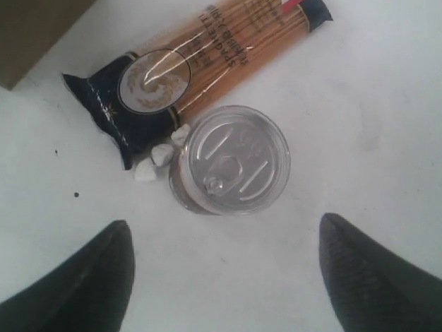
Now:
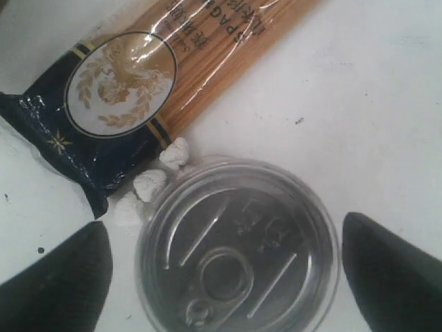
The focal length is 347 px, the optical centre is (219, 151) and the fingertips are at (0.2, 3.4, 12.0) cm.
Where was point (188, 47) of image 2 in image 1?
[199, 65]
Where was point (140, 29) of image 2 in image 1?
[172, 48]
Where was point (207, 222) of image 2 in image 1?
[220, 139]
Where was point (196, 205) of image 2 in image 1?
[215, 130]
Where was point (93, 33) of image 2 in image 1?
[140, 47]
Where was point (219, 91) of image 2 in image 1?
[215, 97]
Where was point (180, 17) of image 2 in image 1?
[197, 45]
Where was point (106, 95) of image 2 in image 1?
[144, 86]
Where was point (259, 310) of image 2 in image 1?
[246, 188]
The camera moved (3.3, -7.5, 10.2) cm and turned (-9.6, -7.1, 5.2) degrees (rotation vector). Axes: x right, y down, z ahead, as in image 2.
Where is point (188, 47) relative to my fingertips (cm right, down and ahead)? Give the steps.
Match in image 1: (199, 65)
Lens distortion: small
Without the rotation = (199, 65) rotated by (9.6, 7.1, -5.2) degrees = (231, 0)
Parallax in y = 0 - 47 = -47 px
Pixels from centre = 0 - 151 = -151 px
Depth = (focal length · move down - pixels from centre · move ahead) / parallax = (347 · (-7.5) - (-151) · 10.2) / (-47) = (-2602.5 - (-1540.2)) / (-47) = -1062.3 / (-47) = 22.6 cm
Right of the camera = (x - centre x) · depth / focal length = (188 - 219) · 22.6 / 347 = -2.0 cm
Down from the camera = (y - centre y) · depth / focal length = (47 - 151) · 22.6 / 347 = -6.8 cm
Offset = (right, down, depth) - fingertips = (-2.0, -6.8, 22.6) - (0.2, 3.4, 12.0) = (-2.2, -10.2, 10.6) cm
Would the fingertips close on that exact spot? no
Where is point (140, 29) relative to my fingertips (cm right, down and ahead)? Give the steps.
Match in image 1: (172, 48)
Lens distortion: small
Without the rotation = (172, 48) rotated by (9.6, 7.1, -5.2) degrees = (201, -15)
Parallax in x = 201 - 140 = 61 px
Pixels from centre = 201 - 219 = -18 px
Depth = (focal length · move right - pixels from centre · move ahead) / parallax = (347 · 3.3 - (-18) · 10.2) / 61 = (1145.1 - (-183.6)) / 61 = 1328.7 / 61 = 21.8 cm
Right of the camera = (x - centre x) · depth / focal length = (140 - 219) · 21.8 / 347 = -5.0 cm
Down from the camera = (y - centre y) · depth / focal length = (29 - 151) · 21.8 / 347 = -7.7 cm
Offset = (right, down, depth) - fingertips = (-5.0, -7.7, 21.8) - (0.2, 3.4, 12.0) = (-5.2, -11.1, 9.8) cm
Would the fingertips close on that exact spot? no
